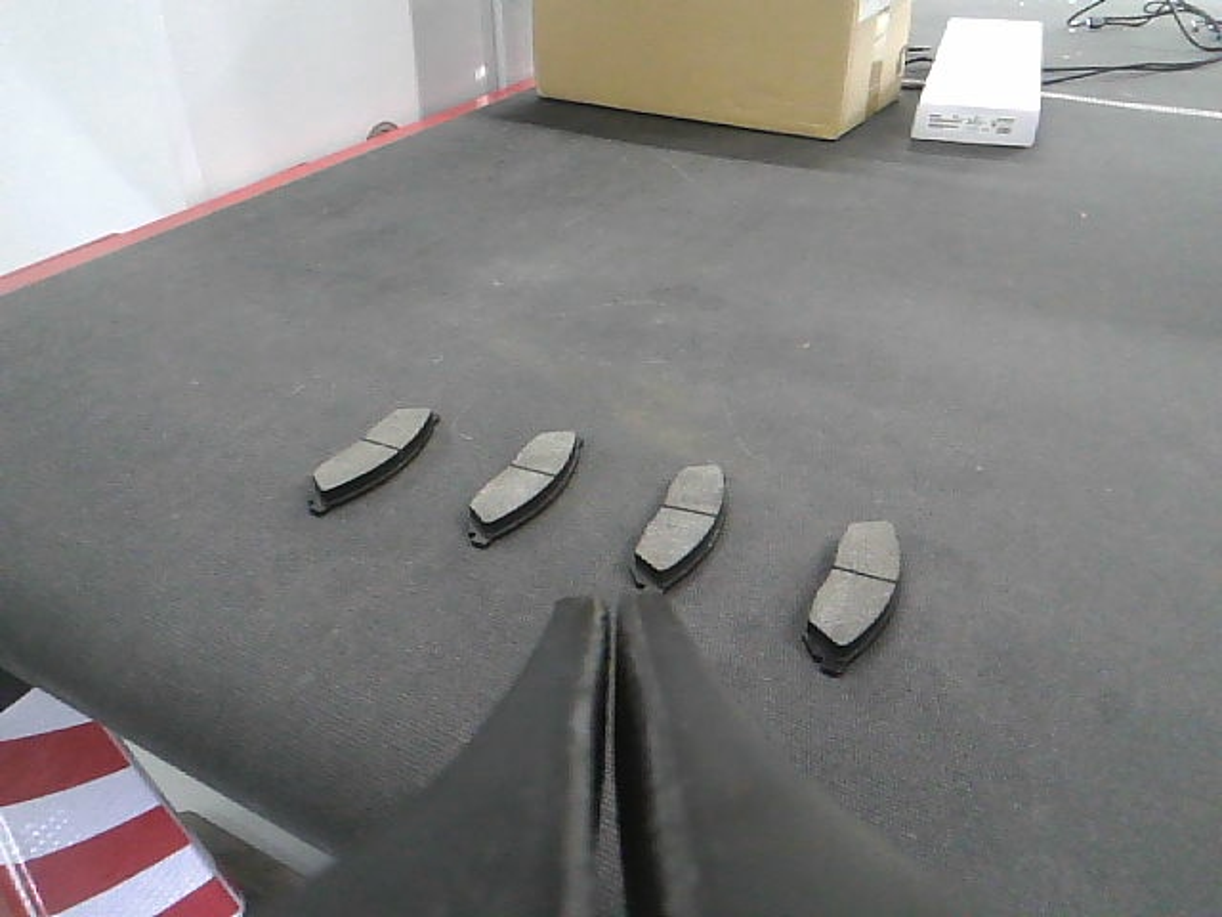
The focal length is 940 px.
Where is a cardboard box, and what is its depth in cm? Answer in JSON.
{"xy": [808, 67], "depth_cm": 114.3}
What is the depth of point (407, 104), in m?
1.304
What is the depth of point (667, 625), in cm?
11.3
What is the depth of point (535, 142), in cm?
120.0
